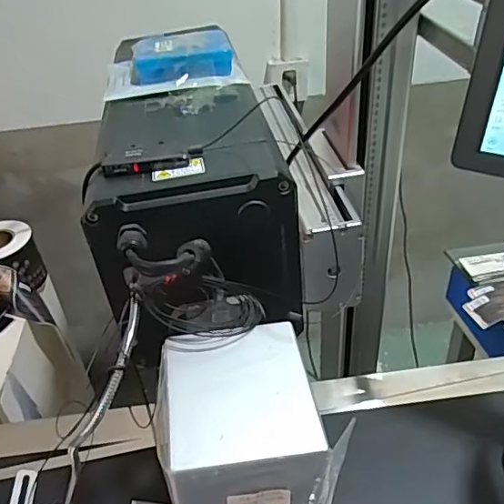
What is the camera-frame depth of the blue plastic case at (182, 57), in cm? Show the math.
Edge pixels: (131, 63), (233, 51)
Physical size parallel to the image plane ≈ 11.9 cm
Size in the image = √((233 - 131)² + (63 - 51)²) = 103 px
Focal length ≈ 520 px
Depth = focal length · physical size / size in the image = 520 · 11.9 / 103 = 60.1 cm
